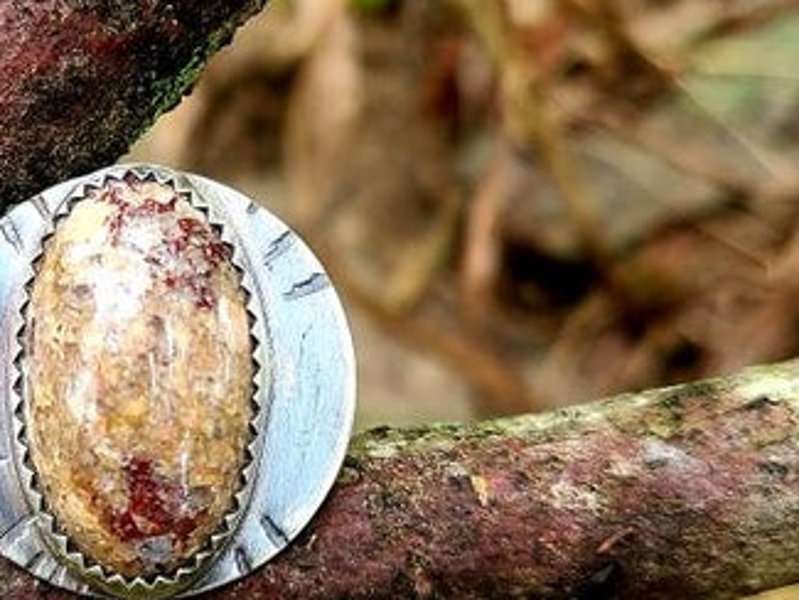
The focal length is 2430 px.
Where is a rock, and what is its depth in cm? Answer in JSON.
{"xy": [136, 377], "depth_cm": 15.5}
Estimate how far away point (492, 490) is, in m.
0.16
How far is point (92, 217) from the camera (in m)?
0.16
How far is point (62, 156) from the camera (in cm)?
15.9
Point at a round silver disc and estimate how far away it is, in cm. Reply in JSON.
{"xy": [11, 421], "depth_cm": 15.7}
